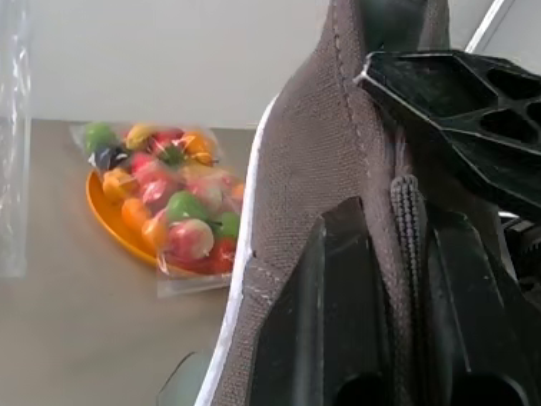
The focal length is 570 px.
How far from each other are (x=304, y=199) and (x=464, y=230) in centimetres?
4.0

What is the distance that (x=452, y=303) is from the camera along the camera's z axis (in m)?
0.06

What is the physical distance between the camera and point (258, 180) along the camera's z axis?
125 mm

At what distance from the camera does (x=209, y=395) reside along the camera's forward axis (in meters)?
0.10

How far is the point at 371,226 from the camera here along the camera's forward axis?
83mm

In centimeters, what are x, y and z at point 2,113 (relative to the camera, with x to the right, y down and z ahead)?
(-14.4, -4.9, 31.7)

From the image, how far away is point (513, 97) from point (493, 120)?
0.01m

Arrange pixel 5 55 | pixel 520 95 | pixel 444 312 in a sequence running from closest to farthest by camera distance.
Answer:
pixel 444 312 < pixel 520 95 < pixel 5 55

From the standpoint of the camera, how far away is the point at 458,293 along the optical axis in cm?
6.5

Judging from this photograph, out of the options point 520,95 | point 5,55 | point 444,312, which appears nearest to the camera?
point 444,312

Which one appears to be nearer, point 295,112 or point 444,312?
point 444,312

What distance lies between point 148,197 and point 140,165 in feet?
0.15

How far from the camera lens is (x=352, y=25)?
11.7 centimetres

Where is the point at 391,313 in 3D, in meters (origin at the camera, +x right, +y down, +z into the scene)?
(0.016, 0.014, 0.072)

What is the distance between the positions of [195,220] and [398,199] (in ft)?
1.22

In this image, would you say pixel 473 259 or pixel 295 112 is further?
pixel 295 112

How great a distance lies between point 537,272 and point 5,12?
310mm

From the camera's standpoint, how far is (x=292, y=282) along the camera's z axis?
0.07 metres

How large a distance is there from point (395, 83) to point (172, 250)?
0.35 meters

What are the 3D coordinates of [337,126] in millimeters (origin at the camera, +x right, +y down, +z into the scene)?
(13, -15, 109)

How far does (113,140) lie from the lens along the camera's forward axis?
0.52 meters

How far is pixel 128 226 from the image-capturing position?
46.5 centimetres
